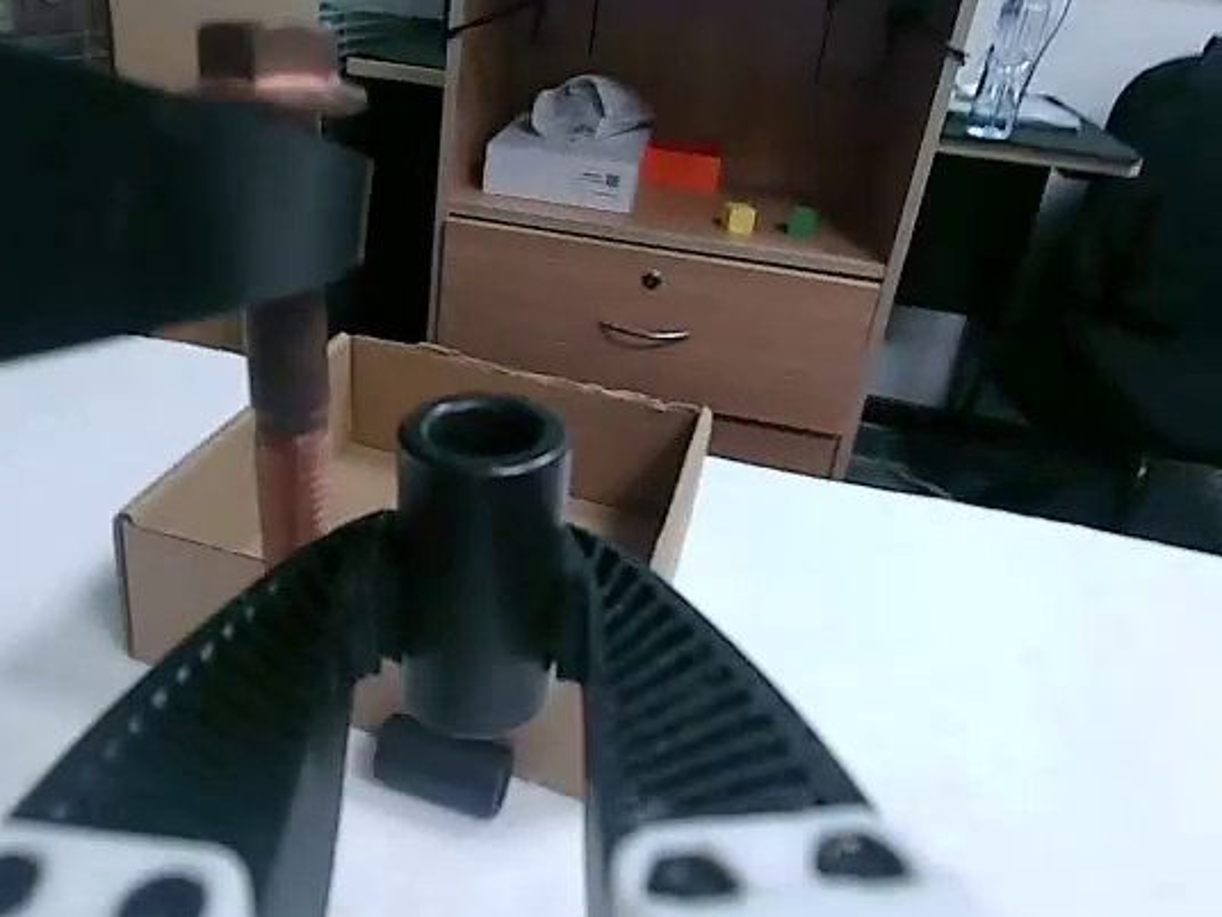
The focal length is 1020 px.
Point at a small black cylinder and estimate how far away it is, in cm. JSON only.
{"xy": [441, 769], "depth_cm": 30.8}
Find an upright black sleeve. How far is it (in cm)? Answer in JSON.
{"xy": [482, 553], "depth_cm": 12.1}
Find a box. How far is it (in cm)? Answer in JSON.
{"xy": [185, 544], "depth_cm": 32.8}
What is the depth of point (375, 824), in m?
0.304
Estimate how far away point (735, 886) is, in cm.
7.5
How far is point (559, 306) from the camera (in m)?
1.346
